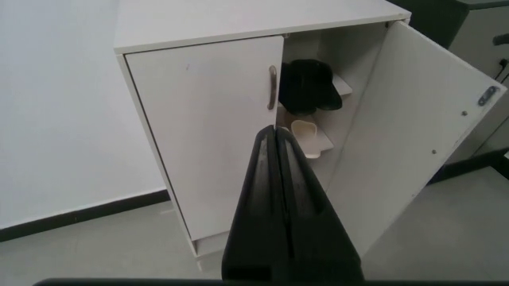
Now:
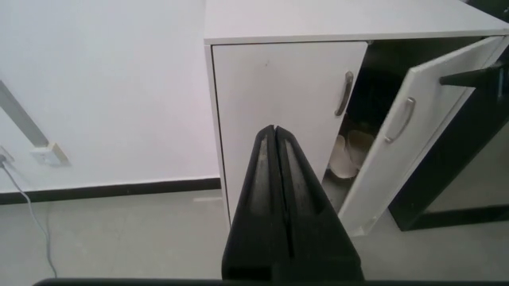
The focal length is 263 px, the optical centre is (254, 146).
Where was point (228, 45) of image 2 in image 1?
[142, 52]
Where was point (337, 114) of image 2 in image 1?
[269, 108]
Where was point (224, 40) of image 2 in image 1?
[137, 48]
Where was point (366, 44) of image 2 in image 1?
[282, 37]
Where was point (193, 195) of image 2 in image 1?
[149, 210]
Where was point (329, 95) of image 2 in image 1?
[258, 91]
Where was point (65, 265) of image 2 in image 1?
out of view
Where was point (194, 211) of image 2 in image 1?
[152, 227]
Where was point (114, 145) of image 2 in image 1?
[50, 172]
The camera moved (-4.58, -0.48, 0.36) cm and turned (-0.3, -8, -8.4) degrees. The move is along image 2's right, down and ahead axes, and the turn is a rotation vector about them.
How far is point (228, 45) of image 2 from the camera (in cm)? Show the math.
Match in image 1: (142, 52)
Lens distortion: small
Without the rotation = (142, 52) rotated by (0.3, 8, 8.4) degrees = (197, 42)
Disparity in x = 197 - 228 = -31 px
Pixels from centre = 197 - 254 = -57 px
Depth = (focal length × move right - pixels from centre × move ahead) / disparity = (263 × (-4.58) - (-57) × 0.36) / (-31) = (-1204.54 - (-20.52)) / (-31) = -1184.02 / (-31) = 38.2 cm
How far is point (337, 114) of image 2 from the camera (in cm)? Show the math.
Match in image 1: (269, 108)
Lens distortion: small
Without the rotation = (269, 108) rotated by (0.3, 8, 8.4) degrees = (312, 111)
Disparity in x = 312 - 337 = -25 px
Pixels from centre = 312 - 254 = 58 px
Depth = (focal length × move right - pixels from centre × move ahead) / disparity = (263 × (-4.58) - 58 × 0.36) / (-25) = (-1204.54 - 20.88) / (-25) = -1225.42 / (-25) = 49.0 cm
